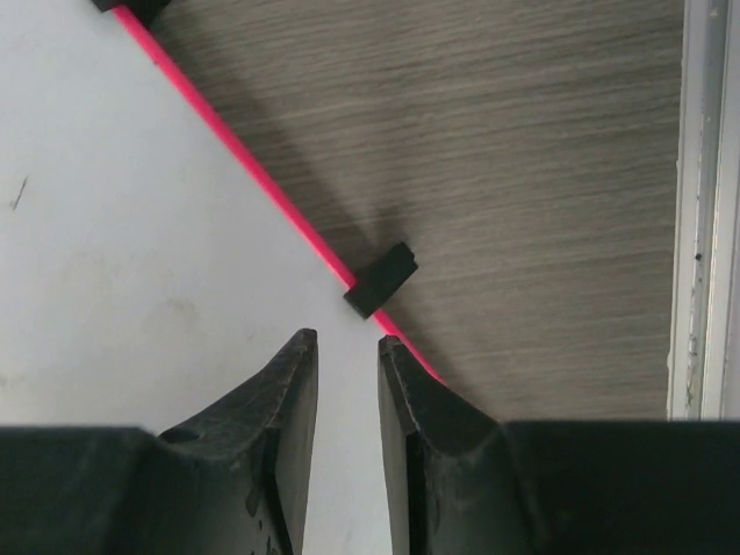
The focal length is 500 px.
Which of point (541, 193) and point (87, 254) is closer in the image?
point (87, 254)

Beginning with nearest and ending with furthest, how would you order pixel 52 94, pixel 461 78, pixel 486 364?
1. pixel 52 94
2. pixel 461 78
3. pixel 486 364

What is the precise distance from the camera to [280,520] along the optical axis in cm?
7.5

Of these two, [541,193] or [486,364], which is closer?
[541,193]

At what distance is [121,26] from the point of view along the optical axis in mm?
176

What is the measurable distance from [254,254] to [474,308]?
0.101 metres

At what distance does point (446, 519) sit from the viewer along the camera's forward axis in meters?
0.053

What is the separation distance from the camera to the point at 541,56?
195mm

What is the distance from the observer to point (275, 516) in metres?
0.070

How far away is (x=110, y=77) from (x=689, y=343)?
0.848 feet

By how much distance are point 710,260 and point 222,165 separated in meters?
0.203

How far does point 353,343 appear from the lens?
0.201 m

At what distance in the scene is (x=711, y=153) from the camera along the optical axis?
0.661 feet

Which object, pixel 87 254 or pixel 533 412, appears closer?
pixel 87 254

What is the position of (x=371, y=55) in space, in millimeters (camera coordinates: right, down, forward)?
(0, -89, 201)

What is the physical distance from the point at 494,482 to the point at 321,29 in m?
0.200

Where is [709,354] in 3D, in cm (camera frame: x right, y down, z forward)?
(15.0, 3.4, 22.3)

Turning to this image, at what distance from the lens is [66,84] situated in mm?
172

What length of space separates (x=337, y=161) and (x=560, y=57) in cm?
9.6

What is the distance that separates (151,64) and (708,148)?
215mm

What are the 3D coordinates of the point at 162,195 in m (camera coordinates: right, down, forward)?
(-0.076, -0.030, 0.181)

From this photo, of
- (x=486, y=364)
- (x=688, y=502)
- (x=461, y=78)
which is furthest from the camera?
(x=486, y=364)

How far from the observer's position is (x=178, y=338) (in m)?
0.186
